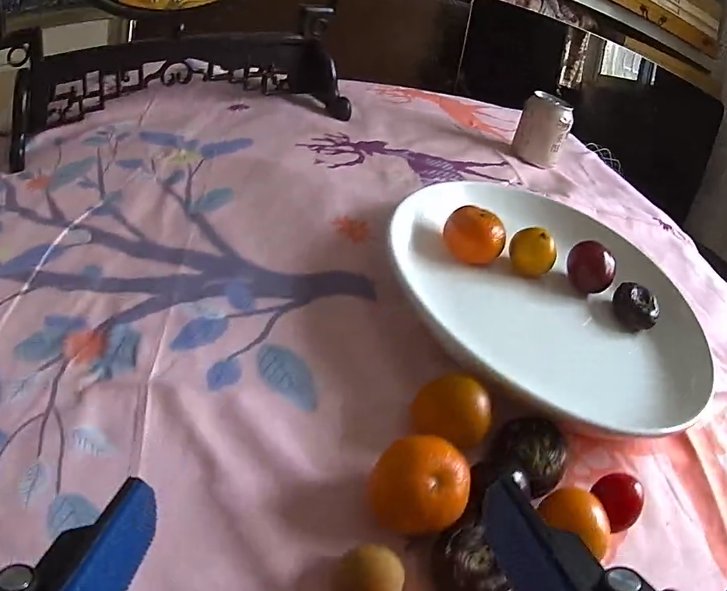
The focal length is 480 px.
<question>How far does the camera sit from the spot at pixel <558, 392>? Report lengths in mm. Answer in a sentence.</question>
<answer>Looking through the camera, the spot at pixel <558, 392> is about 260mm away.</answer>
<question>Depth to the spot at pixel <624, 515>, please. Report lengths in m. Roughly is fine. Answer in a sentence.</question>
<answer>Along the camera's viewing axis, the spot at pixel <624, 515> is 0.19m out.</answer>
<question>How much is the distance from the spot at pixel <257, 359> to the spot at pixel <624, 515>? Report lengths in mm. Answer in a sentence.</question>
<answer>distance from the spot at pixel <257, 359> to the spot at pixel <624, 515> is roughly 202mm</answer>
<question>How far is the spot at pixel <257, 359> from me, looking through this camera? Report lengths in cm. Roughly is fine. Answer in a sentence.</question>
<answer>The distance between the lens and the spot at pixel <257, 359> is 24cm.</answer>
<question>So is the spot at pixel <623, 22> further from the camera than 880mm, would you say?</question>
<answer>yes</answer>
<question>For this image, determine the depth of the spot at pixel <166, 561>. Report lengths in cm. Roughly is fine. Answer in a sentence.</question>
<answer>The camera sees the spot at pixel <166, 561> at a depth of 15cm.</answer>
